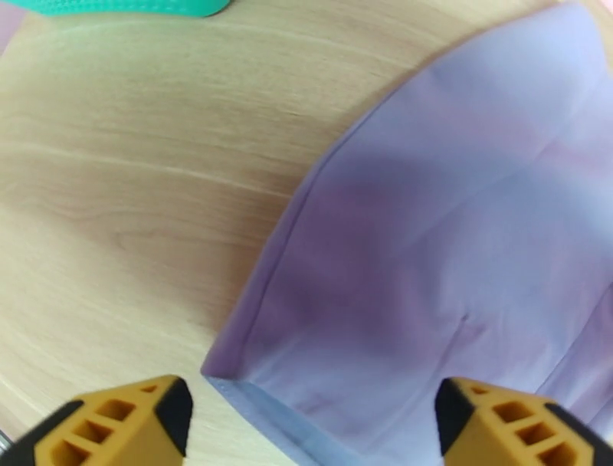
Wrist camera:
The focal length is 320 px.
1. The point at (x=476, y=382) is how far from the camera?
About 8.1 cm
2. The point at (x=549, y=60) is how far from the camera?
About 15.9 cm
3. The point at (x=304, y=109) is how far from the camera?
About 15.0 cm
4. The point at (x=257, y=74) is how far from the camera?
About 14.9 cm
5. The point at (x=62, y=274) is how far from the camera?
About 14.2 cm
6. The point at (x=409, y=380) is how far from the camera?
About 15.0 cm
